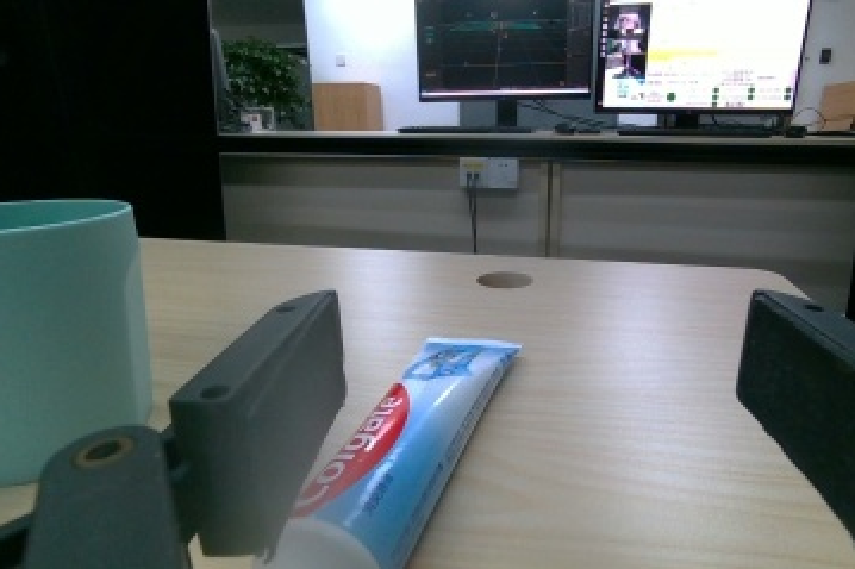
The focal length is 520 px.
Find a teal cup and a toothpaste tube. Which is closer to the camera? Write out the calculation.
Teal cup: pixel (72, 351), depth ≈ 19.7 cm
Toothpaste tube: pixel (370, 496), depth ≈ 14.8 cm
Depths: 14.8 < 19.7
Closer: toothpaste tube
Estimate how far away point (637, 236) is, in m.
1.511
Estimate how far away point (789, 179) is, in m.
1.387
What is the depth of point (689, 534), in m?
0.177
